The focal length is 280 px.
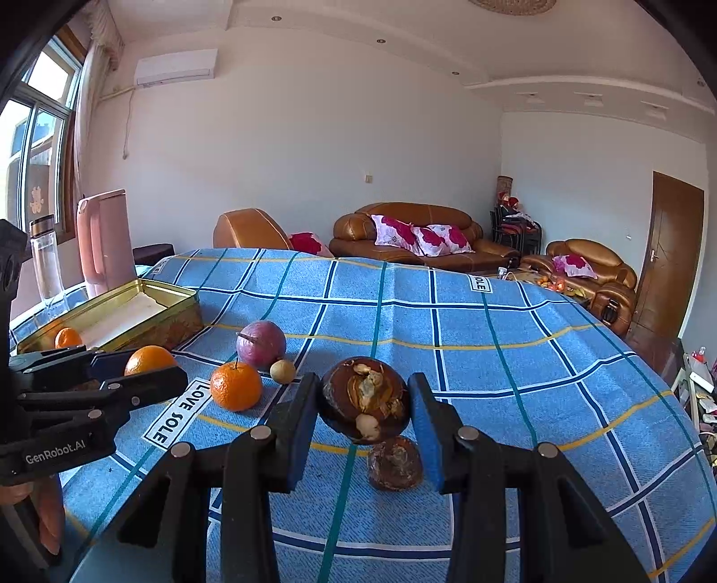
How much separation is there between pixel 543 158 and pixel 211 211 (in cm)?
437.7

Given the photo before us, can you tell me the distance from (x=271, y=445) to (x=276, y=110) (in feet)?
9.24

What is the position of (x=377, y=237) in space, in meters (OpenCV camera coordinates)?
(0.148, -0.648, 2.446)

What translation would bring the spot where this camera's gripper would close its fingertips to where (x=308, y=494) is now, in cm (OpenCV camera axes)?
(-3.6, 8.5, 1.8)

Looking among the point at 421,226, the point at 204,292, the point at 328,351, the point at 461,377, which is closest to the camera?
the point at 461,377

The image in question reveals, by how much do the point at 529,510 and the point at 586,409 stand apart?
0.22 metres

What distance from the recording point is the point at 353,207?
2.80 meters

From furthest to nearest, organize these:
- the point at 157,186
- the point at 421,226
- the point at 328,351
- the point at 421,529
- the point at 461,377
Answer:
the point at 421,226 → the point at 157,186 → the point at 328,351 → the point at 461,377 → the point at 421,529

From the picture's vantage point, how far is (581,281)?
7.280 feet

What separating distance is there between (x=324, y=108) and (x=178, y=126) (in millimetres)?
1434

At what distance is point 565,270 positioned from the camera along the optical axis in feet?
7.93

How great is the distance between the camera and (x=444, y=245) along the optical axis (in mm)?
2636

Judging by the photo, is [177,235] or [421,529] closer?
[421,529]

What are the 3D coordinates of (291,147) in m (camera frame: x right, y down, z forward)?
(-0.666, -1.535, 2.246)

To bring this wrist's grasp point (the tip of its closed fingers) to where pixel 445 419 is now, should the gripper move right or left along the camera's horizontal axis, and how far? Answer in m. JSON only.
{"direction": "right", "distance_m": 0.027}

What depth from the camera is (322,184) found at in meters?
2.55

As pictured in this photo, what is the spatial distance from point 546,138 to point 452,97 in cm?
157.2

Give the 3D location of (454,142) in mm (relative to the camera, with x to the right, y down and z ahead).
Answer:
(1251, -2250, 3085)

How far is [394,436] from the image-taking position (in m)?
0.10

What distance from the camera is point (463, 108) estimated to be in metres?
2.94

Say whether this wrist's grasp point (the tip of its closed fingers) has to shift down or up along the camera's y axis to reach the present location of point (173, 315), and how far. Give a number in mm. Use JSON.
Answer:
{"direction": "up", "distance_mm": 29}

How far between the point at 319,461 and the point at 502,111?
202.77 inches

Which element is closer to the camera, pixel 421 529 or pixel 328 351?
pixel 421 529

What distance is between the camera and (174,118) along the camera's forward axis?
1.55 meters

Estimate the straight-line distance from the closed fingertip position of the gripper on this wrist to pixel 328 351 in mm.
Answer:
182

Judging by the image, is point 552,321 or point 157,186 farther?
point 157,186

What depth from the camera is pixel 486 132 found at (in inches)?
129.03
